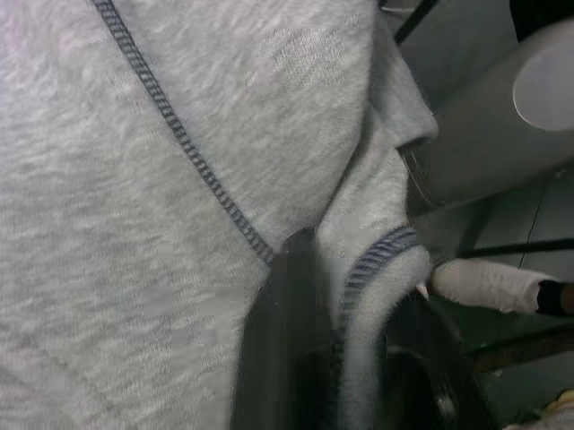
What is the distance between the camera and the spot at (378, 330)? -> 66 mm
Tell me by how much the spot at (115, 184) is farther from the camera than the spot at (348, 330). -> 25 mm
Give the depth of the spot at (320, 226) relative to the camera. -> 94 mm
